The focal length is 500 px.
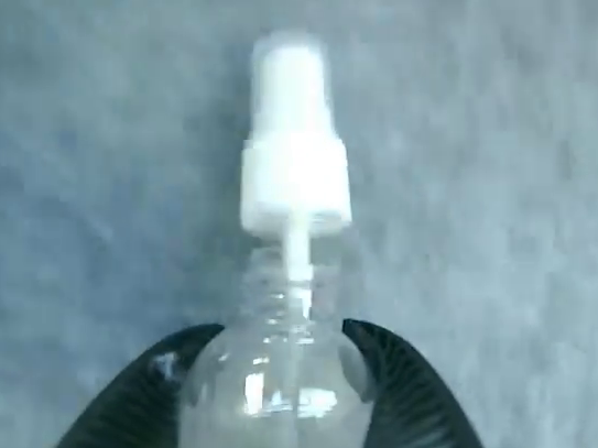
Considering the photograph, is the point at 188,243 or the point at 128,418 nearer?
the point at 128,418

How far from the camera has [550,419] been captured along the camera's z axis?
147 millimetres

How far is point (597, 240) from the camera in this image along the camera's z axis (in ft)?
0.488

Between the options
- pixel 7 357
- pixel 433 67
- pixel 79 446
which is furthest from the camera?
pixel 433 67

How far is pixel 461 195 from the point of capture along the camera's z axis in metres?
0.137

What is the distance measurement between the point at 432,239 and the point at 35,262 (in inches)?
3.89

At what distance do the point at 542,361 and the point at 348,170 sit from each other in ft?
0.269

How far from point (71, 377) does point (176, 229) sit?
0.042 meters

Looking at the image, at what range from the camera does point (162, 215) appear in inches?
4.70

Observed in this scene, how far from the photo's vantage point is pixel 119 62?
0.116m

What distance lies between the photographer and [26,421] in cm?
11.5

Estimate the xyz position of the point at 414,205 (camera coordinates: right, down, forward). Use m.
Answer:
(0.031, -0.005, 0.133)

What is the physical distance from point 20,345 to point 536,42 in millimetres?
155

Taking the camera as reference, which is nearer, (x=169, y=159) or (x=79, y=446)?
(x=79, y=446)

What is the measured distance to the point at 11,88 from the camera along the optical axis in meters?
0.112

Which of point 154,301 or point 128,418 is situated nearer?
point 128,418

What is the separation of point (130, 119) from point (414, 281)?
0.083 m

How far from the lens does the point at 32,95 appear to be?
0.369ft

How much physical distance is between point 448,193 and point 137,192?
0.081 metres

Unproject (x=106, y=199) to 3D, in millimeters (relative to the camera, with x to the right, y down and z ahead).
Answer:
(-45, -6, 117)

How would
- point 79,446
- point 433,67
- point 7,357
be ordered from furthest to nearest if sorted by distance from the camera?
1. point 433,67
2. point 7,357
3. point 79,446

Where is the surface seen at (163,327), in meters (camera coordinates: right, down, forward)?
(-0.033, 0.025, 0.121)

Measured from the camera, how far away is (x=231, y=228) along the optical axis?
0.123 meters
